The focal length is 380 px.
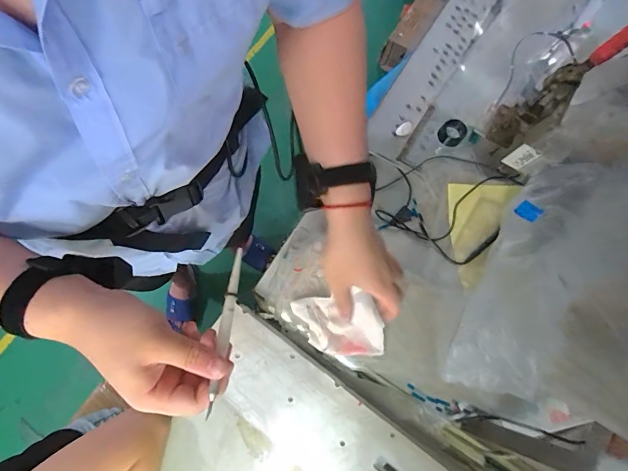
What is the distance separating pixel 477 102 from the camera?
75.6 cm

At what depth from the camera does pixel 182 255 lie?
1.549 ft

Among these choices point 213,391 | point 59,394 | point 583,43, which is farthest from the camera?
point 59,394

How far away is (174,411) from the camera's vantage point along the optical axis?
27.4 cm

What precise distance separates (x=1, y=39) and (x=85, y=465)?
495mm

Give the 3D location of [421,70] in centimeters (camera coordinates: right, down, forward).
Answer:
(20.5, -31.8, 75.6)

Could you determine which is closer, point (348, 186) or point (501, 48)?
point (348, 186)

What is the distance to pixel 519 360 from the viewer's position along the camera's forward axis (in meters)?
0.52

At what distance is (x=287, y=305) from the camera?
0.58 meters

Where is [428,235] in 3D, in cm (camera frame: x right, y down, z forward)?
(19.0, 0.1, 66.3)

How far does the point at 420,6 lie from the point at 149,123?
5.514ft

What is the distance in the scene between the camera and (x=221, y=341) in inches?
12.08

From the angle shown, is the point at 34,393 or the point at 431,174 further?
the point at 34,393

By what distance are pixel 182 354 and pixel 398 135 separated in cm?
58.8

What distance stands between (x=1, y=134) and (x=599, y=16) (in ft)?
2.71

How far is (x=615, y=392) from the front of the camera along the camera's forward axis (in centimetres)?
39.0

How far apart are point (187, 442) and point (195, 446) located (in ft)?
0.04

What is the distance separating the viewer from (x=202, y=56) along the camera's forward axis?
0.24 metres

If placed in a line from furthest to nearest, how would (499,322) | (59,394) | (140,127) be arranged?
(59,394), (499,322), (140,127)

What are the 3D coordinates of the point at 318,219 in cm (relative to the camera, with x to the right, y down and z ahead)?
(0.5, -2.7, 64.3)

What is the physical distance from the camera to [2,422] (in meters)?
1.32

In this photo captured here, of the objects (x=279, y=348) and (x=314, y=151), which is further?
(x=279, y=348)

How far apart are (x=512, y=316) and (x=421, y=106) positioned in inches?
16.22
